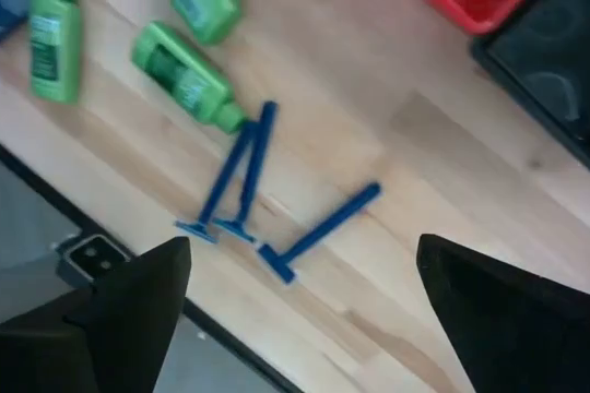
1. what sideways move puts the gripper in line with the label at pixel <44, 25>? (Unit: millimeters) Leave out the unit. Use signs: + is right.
-194
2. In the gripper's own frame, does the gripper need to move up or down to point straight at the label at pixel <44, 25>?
up
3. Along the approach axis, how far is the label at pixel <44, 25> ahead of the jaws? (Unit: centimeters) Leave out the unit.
20.8
